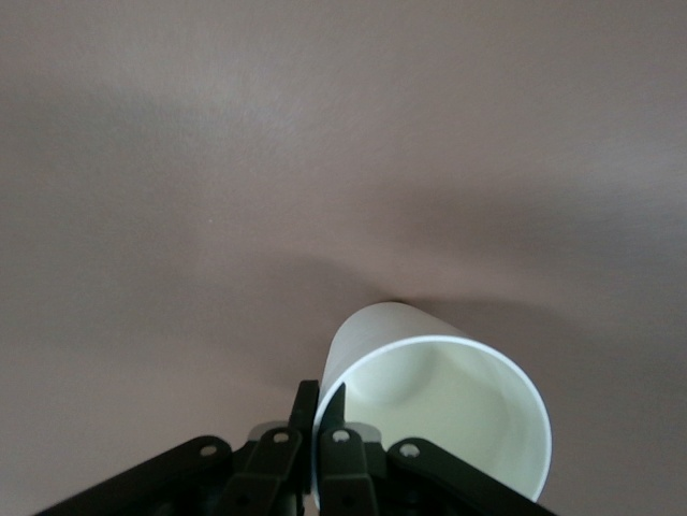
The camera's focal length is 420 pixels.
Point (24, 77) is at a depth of 21 cm.
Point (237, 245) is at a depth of 21 cm.
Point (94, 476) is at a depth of 26 cm.
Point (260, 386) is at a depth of 23 cm.
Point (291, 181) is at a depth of 20 cm.
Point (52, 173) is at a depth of 22 cm.
